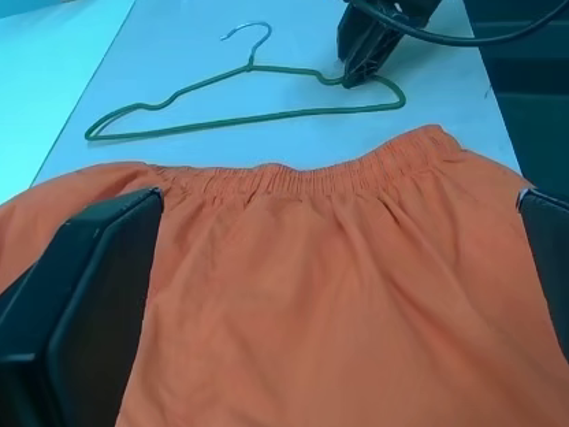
Prompt: How far into the scene is the spot at (71, 374), counting from the camera?
Response: Depth: 6.7 centimetres.

Prompt: Tell me the distance from the viewpoint to the spot at (126, 329).
Response: Close to 8.6 centimetres.

Prompt: How far does the spot at (230, 378) sit from the spot at (71, 374)?
Response: Roughly 20.8 centimetres in a straight line.

